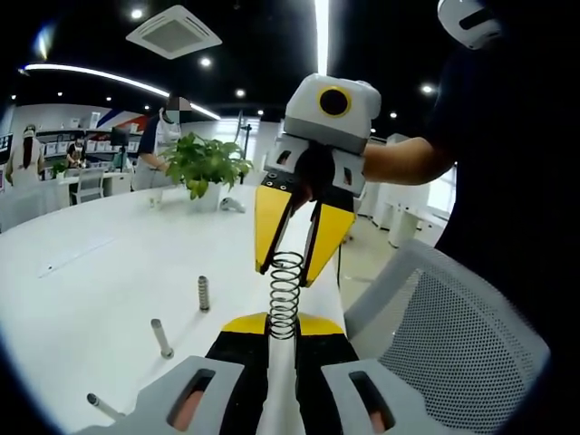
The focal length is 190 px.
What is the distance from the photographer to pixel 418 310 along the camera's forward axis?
192 millimetres

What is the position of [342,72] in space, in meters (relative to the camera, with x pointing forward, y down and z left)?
(2.393, -2.554, -0.922)

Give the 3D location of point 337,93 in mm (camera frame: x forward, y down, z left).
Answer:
(126, -106, -41)

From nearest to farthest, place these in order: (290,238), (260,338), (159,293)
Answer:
(260,338)
(159,293)
(290,238)

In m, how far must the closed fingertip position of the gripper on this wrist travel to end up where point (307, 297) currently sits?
0.22

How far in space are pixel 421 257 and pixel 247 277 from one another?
0.30 m

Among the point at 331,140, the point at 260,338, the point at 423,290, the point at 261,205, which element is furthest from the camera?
the point at 423,290

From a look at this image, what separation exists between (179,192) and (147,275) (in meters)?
0.97

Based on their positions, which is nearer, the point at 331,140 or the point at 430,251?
the point at 331,140

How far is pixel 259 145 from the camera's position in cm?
465.2

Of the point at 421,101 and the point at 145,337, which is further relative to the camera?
the point at 421,101

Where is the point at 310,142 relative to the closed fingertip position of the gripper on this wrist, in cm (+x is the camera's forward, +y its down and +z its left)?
(4.2, -13.0, -1.7)

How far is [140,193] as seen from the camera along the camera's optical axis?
91.7 centimetres

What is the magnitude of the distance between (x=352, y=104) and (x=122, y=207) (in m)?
0.93

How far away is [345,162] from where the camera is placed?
0.482 ft

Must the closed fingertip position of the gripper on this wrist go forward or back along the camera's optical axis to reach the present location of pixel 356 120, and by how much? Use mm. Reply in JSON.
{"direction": "forward", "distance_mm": 22}

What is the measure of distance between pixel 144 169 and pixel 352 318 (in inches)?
59.84

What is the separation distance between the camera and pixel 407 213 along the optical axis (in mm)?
3319

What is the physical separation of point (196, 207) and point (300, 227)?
1.460ft

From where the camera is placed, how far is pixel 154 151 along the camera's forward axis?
1019 millimetres

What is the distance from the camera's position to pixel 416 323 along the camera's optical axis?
0.18 m

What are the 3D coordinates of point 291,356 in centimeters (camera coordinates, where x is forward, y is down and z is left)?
(19.5, 16.3, -0.5)

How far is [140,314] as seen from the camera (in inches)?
7.53

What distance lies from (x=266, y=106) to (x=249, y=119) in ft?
2.12

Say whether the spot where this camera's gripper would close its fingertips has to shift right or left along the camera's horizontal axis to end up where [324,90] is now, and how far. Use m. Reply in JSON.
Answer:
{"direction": "right", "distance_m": 0.027}

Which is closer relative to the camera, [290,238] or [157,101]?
[290,238]

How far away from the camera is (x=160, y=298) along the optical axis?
0.24 metres
